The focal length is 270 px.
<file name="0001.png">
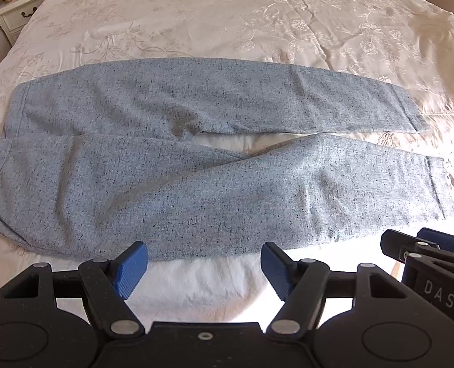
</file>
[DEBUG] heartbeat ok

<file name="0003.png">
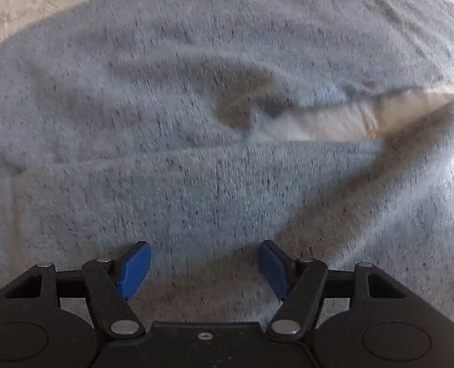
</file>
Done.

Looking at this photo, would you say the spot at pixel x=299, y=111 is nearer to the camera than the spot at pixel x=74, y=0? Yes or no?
yes

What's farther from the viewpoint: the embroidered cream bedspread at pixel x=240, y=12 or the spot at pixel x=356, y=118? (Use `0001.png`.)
The embroidered cream bedspread at pixel x=240, y=12 is more distant.

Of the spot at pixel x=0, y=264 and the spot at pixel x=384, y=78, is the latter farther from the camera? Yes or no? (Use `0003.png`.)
yes

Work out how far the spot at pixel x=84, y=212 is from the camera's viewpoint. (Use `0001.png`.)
I'd say 34.5 cm.

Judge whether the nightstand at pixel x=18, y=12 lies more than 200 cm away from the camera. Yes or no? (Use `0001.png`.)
no

